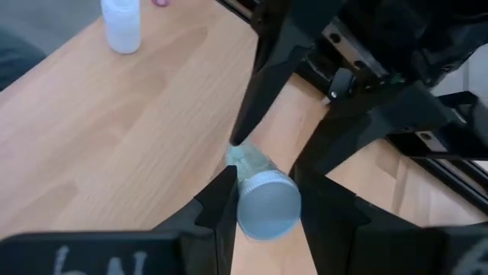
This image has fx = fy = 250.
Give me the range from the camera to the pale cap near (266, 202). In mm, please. 92 mm
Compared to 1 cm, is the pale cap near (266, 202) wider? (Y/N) Y
